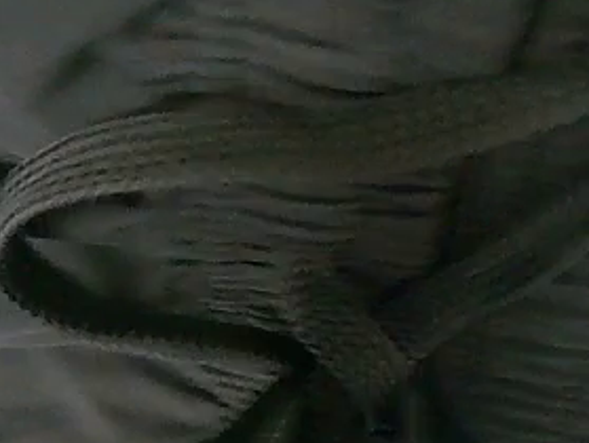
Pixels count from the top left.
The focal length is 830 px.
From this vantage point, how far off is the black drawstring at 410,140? 10.1 centimetres
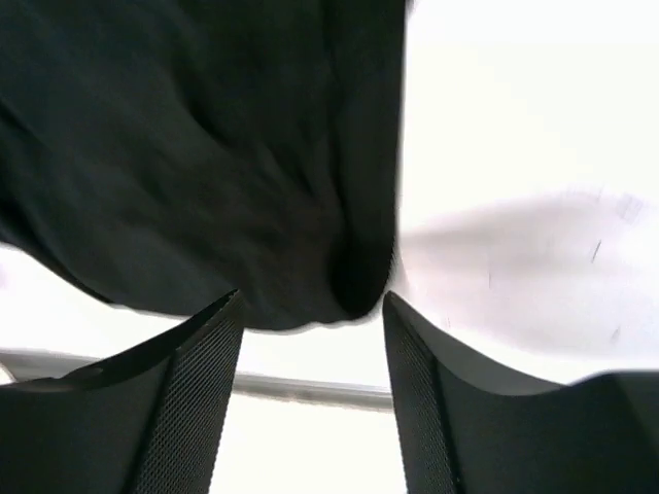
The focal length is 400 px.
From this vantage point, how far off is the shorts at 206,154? 24.1 centimetres
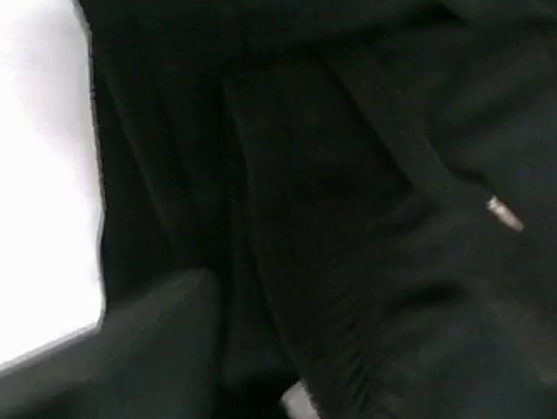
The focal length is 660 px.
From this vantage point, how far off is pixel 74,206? 22.8 centimetres
